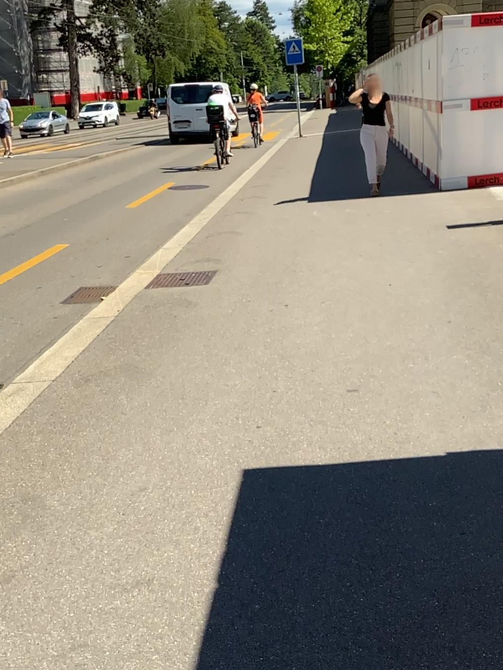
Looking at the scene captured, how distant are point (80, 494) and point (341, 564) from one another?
3.56ft

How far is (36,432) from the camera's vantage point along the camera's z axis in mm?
3600

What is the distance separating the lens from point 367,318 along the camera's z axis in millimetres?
4807

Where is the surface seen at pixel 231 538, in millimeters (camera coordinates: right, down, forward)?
(-65, 669, 2642)

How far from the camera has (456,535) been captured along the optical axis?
2.56 meters

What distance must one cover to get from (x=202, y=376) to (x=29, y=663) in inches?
81.3

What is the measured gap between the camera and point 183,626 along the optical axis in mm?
2243

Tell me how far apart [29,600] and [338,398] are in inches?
67.9

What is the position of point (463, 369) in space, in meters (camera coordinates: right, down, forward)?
(1.04, 0.17, 3.88)

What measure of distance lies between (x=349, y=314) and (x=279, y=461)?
6.38 feet

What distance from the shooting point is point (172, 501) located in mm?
2909

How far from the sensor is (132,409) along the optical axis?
148 inches

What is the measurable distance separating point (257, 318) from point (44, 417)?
1654mm

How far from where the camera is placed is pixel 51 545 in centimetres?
271

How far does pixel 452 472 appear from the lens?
292 cm

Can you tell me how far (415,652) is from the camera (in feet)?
6.81

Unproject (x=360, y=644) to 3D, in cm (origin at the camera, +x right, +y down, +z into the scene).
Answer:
(29, 81, 212)
